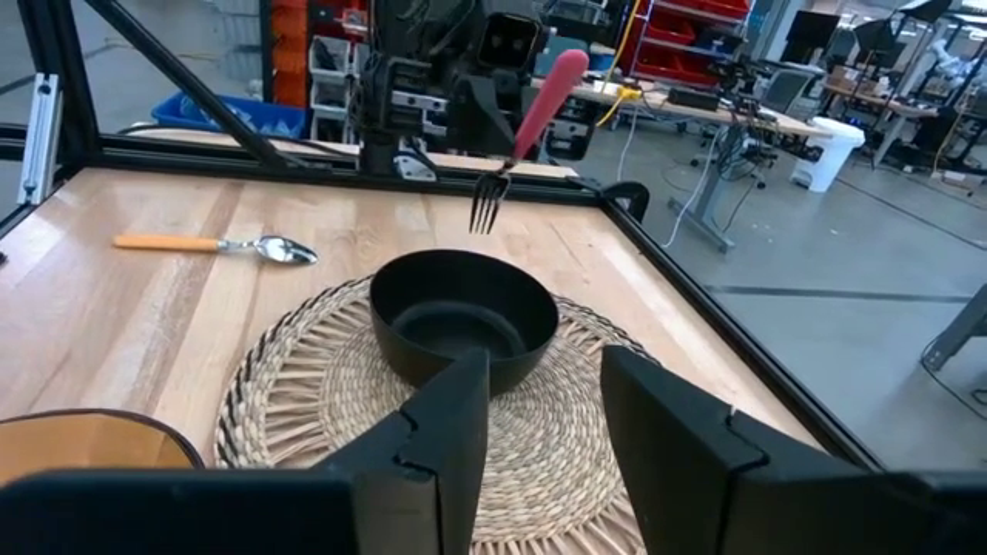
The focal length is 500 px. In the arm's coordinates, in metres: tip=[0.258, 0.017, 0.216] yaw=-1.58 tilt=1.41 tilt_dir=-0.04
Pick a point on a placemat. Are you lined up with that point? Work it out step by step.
Placemat: pixel (313, 390)
Where the gripper would land, going straight down: below the picture
Error right in the picture ~ -0.119 m
Error up in the picture ~ 0.201 m
Picture right, in the arm's axes = (cos(yaw), sin(yaw)) = (cos(-1.58), sin(-1.58)) = (-0.009, -1.000)
Picture up, in the arm's axes = (-sin(yaw), cos(yaw)) = (1.000, -0.009)
Move = error right * picture right + error up * picture up = -0.119 * (-0.009, -1.000) + 0.201 * (1.000, -0.009) = (0.202, 0.117) m
New position = tip + move = (0.258, 0.017) + (0.202, 0.117) = (0.460, 0.134) m
Distance to move = sqrt(0.202**2 + 0.117**2) = 0.233 m
Lined up (within 0.02 m)? 0.233 >= 0.02, so no
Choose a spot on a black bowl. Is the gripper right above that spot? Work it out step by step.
Black bowl: pixel (457, 302)
Where the gripper would land, going straight down: below the picture
Error right in the picture ~ -0.019 m
Error up in the picture ~ 0.333 m
Picture right, in the arm's axes = (cos(yaw), sin(yaw)) = (cos(-1.58), sin(-1.58)) = (-0.009, -1.000)
Picture up, in the arm's axes = (-sin(yaw), cos(yaw)) = (1.000, -0.009)
Move = error right * picture right + error up * picture up = -0.019 * (-0.009, -1.000) + 0.333 * (1.000, -0.009) = (0.333, 0.016) m
New position = tip + move = (0.258, 0.017) + (0.333, 0.016) = (0.591, 0.033) m
Distance to move = sqrt(0.333**2 + 0.016**2) = 0.333 m
Lined up (within 0.02 m)? 0.333 >= 0.02, so no
